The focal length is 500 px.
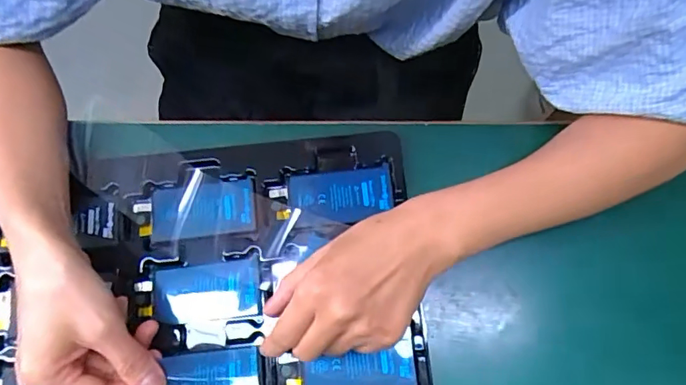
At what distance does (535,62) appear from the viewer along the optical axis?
0.362 metres

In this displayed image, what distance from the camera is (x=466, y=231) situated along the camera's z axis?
1.127 feet

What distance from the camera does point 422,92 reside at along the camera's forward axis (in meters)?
0.641

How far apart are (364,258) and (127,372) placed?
0.554 feet

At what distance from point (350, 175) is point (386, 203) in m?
0.036

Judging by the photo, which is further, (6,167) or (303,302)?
(6,167)

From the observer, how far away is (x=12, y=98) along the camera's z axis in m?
0.371

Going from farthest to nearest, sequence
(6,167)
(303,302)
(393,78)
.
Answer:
(393,78), (6,167), (303,302)

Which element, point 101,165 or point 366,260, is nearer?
point 366,260

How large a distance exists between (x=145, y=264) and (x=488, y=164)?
27.4 centimetres

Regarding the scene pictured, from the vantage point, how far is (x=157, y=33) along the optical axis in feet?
1.921

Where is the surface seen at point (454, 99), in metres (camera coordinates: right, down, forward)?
(0.140, -0.116, 0.629)

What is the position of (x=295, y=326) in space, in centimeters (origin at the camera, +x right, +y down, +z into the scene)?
(-3.0, 8.5, 31.8)

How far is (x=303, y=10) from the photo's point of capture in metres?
0.382

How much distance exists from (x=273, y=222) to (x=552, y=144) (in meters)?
0.219

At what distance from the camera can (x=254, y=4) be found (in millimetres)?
373

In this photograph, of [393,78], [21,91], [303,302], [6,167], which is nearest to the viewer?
[303,302]

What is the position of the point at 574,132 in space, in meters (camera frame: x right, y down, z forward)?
(0.172, -0.045, 0.373)

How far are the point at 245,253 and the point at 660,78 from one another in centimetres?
30.6

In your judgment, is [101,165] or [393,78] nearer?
[101,165]

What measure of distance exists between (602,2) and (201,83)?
0.373 meters

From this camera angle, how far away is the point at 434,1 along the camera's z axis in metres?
0.402

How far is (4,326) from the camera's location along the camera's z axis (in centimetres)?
38.3
